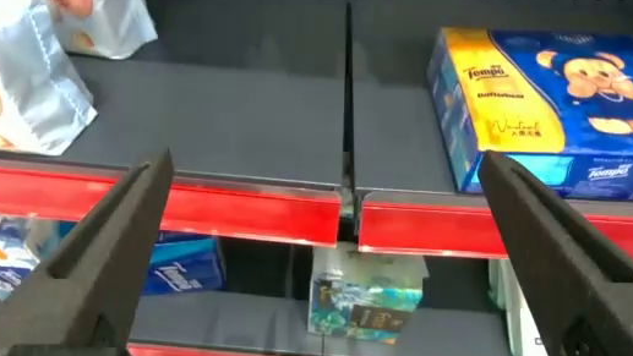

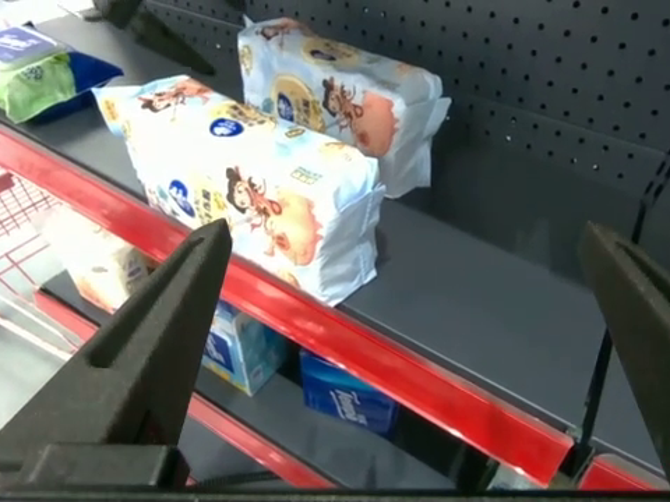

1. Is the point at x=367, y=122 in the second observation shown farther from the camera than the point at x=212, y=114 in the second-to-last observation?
yep
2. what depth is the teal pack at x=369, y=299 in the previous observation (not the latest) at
49.3 centimeters
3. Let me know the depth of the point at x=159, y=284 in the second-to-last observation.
62.3 centimeters
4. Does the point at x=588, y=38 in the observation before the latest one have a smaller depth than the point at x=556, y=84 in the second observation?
yep
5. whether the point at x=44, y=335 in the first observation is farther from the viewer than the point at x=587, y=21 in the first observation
nope
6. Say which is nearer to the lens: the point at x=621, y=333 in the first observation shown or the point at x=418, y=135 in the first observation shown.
the point at x=621, y=333 in the first observation shown
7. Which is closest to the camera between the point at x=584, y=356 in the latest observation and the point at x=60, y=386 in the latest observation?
the point at x=60, y=386 in the latest observation
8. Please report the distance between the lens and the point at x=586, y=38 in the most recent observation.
40.1 centimeters
